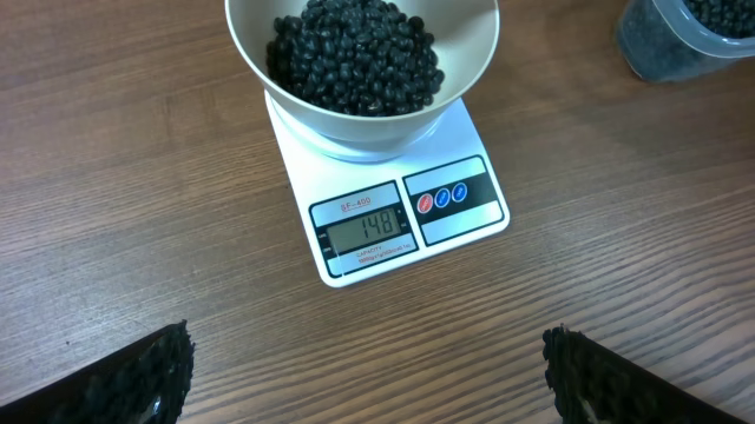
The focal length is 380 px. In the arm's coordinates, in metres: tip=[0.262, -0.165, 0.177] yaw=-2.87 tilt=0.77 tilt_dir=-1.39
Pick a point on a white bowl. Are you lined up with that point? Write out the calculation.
White bowl: pixel (463, 21)
Where the gripper would land if lowered straight down: (353, 339)
Error right in the image ≈ 0.070 m
Error up in the image ≈ 0.219 m
Image right, in the arm's axes = (cos(yaw), sin(yaw)) = (cos(-2.87), sin(-2.87)) = (-0.963, -0.268)
Image up, in the arm's axes = (-sin(yaw), cos(yaw)) = (0.268, -0.963)
Move = error right · image right + error up · image up = 0.070 · (-0.963, -0.268) + 0.219 · (0.268, -0.963) = (-0.009, -0.230) m
Target = tip + move = (0.262, -0.165) + (-0.009, -0.230) = (0.253, -0.395) m
Distance to move = √((-0.009)² + (-0.230)²) = 0.230 m
Lined up (within 0.02 m)? 0.230 ≥ 0.02, so no
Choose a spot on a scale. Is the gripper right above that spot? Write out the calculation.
Scale: pixel (399, 200)
Where the gripper would land if lowered straight down: (353, 339)
Error right in the image ≈ 0.031 m
Error up in the image ≈ 0.099 m
Image right, in the arm's axes = (cos(yaw), sin(yaw)) = (cos(-2.87), sin(-2.87)) = (-0.963, -0.268)
Image up, in the arm's axes = (-sin(yaw), cos(yaw)) = (0.268, -0.963)
Move = error right · image right + error up · image up = 0.031 · (-0.963, -0.268) + 0.099 · (0.268, -0.963) = (-0.003, -0.104) m
Target = tip + move = (0.262, -0.165) + (-0.003, -0.104) = (0.259, -0.269) m
Distance to move = √((-0.003)² + (-0.104)²) = 0.104 m
Lined up (within 0.02 m)? 0.104 ≥ 0.02, so no
